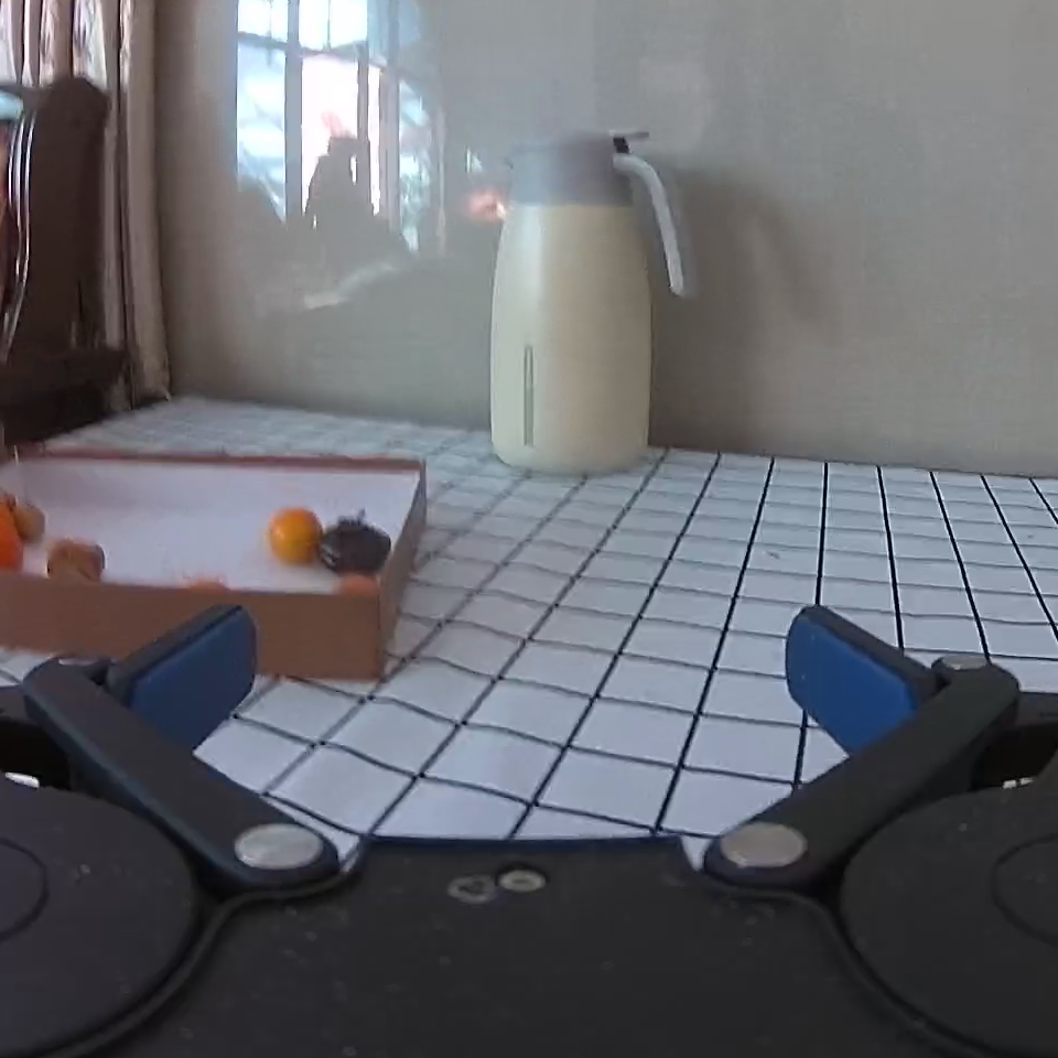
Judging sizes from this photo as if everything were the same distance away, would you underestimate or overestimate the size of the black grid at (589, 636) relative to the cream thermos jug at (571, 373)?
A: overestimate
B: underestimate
A
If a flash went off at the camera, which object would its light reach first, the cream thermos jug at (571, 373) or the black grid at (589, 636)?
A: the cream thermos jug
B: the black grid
B
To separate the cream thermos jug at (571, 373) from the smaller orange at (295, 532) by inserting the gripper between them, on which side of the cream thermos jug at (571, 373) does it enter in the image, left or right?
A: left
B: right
A
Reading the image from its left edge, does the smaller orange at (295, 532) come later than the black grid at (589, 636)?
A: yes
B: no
B
